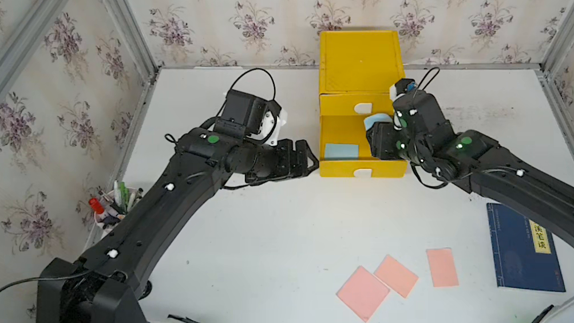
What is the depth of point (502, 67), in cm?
127.4
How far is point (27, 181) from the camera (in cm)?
78.7
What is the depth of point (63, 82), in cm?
89.6
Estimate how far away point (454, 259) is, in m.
0.88
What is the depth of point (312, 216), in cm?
93.4
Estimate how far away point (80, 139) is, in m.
0.94
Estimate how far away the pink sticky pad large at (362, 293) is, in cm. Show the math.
Endpoints: (348, 308), (377, 278)
Actual span ~ 8.1 cm
Span in the image = sqrt((377 - 348)**2 + (308 - 278)**2) = 42 px
Focal length ~ 420 px
Depth = focal length * actual span / span in the image = 420 * 8.1 / 42 = 81.0 cm
